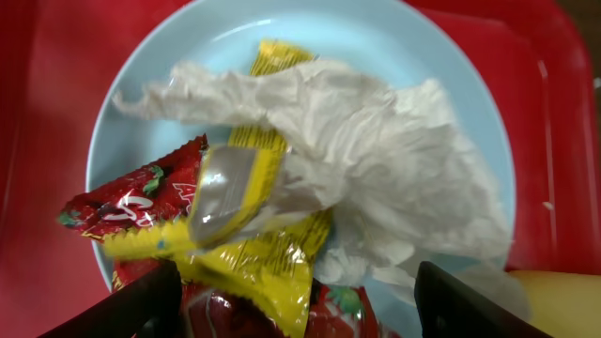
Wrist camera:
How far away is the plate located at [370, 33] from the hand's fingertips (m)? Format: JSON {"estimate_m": 0.121}
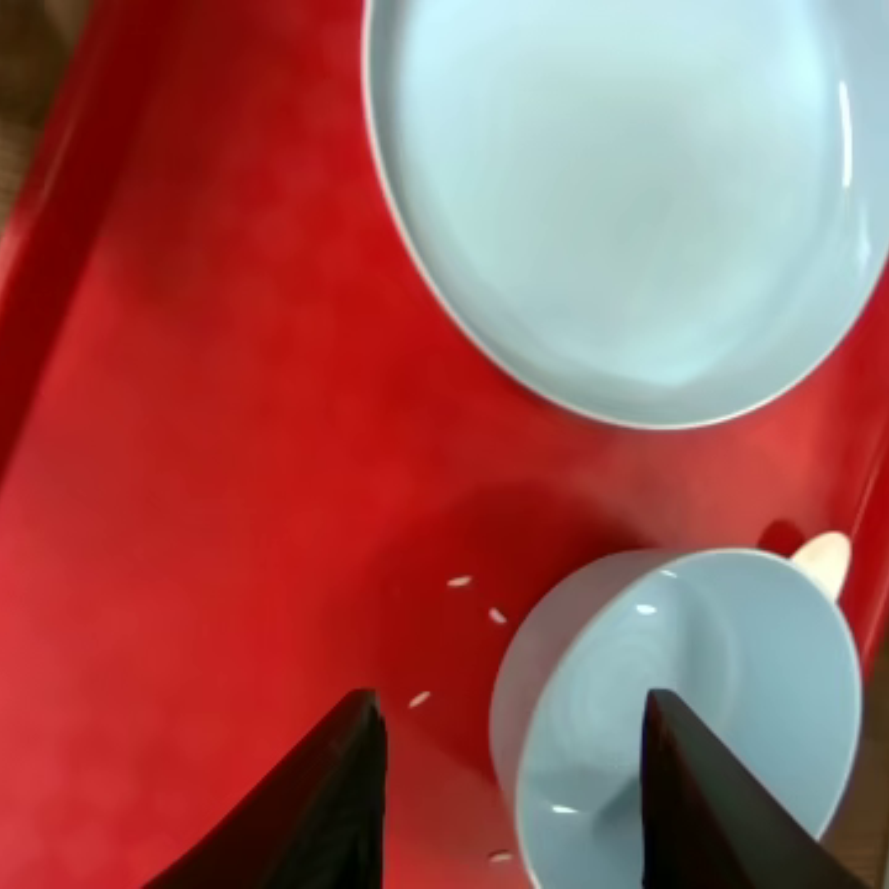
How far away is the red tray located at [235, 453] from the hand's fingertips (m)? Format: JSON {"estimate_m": 0.138}
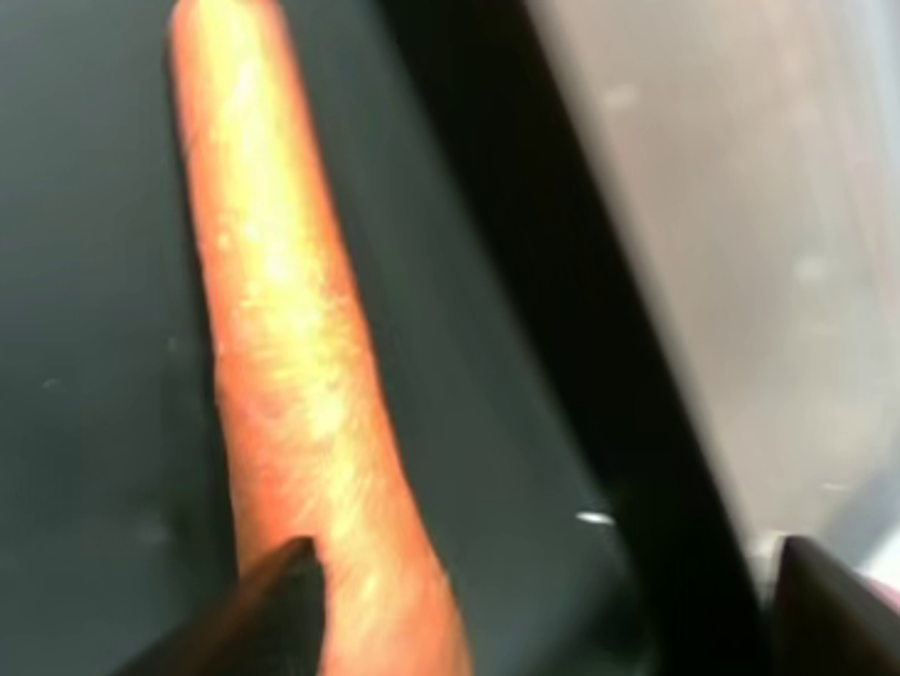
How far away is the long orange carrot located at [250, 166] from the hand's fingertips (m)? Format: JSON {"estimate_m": 0.082}
